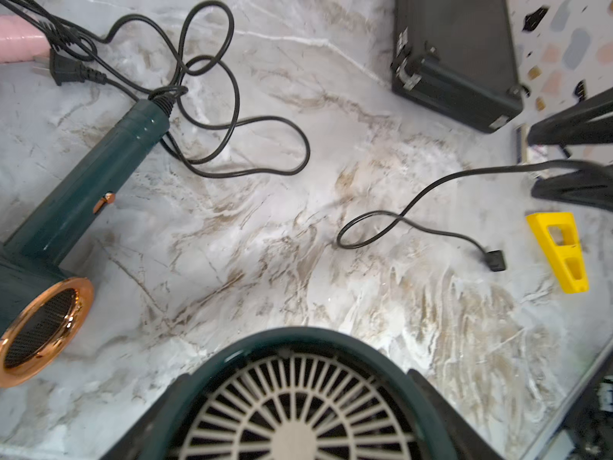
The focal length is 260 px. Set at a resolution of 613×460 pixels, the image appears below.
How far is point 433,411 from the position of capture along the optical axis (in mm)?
62

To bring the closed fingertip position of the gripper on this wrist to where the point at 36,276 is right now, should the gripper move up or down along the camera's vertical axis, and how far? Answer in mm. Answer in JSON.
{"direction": "up", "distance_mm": 25}

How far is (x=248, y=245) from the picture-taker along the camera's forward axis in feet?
0.920

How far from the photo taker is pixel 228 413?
65 mm

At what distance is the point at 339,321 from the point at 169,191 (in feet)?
0.744

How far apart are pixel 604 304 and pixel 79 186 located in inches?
30.02

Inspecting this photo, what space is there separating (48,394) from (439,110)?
56.9cm

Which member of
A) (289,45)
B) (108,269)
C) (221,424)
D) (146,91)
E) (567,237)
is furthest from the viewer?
(567,237)

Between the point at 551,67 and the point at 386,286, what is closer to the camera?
the point at 386,286

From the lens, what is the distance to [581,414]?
0.362 meters

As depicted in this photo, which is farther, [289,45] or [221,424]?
[289,45]

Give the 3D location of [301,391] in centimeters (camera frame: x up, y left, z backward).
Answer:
(-4.4, 0.2, -7.4)

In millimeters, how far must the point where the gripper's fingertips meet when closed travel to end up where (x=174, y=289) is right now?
195

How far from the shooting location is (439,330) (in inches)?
13.03

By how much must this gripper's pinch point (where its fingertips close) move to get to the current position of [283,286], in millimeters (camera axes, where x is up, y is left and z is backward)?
(-5, 23, -187)

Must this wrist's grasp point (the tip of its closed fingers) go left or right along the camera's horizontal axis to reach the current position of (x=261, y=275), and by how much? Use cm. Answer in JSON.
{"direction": "left", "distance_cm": 4.6}

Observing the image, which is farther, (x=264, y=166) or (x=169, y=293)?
(x=264, y=166)

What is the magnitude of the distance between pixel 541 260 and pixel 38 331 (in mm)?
640

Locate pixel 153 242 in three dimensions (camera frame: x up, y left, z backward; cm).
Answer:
(-1.2, 15.1, -25.0)

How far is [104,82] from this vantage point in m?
0.279

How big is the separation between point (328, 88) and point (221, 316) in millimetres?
330

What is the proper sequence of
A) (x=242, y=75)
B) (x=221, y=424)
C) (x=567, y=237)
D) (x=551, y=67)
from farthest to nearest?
(x=551, y=67)
(x=567, y=237)
(x=242, y=75)
(x=221, y=424)

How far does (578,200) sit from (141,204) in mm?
331

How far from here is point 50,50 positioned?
0.254 metres

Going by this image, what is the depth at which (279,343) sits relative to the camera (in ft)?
0.249

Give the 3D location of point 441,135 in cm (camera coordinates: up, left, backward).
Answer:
(14.7, -22.4, -44.4)

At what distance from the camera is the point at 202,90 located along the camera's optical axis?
0.319 metres
